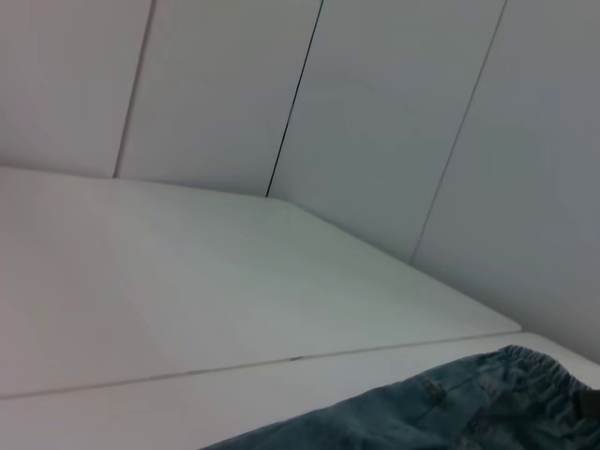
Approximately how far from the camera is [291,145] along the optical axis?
126.5 centimetres

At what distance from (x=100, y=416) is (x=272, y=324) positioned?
0.783ft

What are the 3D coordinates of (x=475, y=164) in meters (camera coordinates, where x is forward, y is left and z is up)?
(0.966, -0.305, 0.107)

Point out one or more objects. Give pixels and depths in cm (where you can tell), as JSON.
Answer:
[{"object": "shorts", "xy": [449, 403]}, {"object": "panelled wall", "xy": [375, 94], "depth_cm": 112.0}]

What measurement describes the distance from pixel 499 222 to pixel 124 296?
63.3 cm

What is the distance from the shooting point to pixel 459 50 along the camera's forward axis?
100.3 cm

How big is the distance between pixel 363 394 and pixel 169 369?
0.494 ft

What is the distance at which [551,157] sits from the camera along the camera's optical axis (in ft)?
2.894

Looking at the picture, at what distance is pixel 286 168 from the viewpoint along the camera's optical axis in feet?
4.175

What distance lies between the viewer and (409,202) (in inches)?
41.33

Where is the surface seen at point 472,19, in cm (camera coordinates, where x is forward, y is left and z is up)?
(99.0, -30.7, 35.9)

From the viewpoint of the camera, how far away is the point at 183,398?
1.316ft

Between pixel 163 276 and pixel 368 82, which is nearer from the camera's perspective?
pixel 163 276

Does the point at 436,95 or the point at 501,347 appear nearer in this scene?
the point at 501,347

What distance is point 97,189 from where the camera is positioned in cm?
89.4

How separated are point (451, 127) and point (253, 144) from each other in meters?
0.409

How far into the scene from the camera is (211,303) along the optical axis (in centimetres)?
58.1

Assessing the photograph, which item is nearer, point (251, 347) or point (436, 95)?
point (251, 347)
